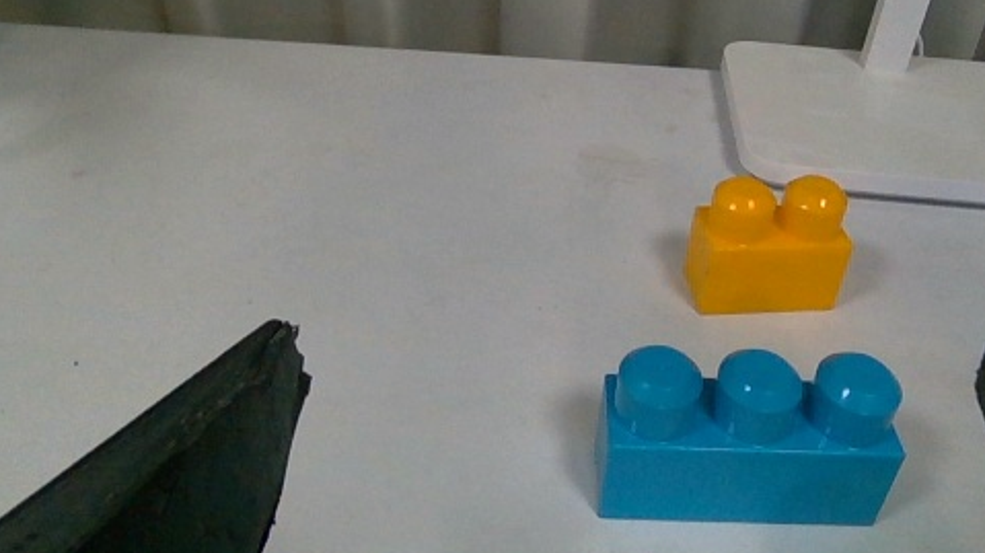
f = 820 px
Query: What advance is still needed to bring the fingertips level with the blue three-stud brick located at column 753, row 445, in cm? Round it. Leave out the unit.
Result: 11
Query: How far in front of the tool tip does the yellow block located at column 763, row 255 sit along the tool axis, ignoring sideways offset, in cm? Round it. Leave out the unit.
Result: 22
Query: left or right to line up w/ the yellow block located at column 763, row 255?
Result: right
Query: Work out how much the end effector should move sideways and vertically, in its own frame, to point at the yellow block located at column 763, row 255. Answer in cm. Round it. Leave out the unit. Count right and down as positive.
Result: 8, 13
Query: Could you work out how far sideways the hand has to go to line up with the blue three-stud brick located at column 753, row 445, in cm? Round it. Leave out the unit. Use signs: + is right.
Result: 5
